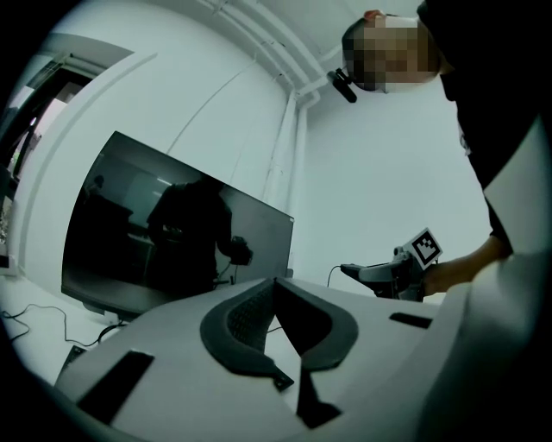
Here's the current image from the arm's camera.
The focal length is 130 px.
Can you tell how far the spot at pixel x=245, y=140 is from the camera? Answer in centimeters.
About 68.1 centimeters.

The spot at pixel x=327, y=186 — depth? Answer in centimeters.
About 97.6 centimeters.

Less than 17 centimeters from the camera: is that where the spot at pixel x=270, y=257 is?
No.

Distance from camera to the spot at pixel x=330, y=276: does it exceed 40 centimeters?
Yes.

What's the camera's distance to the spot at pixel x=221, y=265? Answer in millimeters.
About 306 millimeters.

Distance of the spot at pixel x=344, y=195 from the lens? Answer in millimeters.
About 856 millimeters.

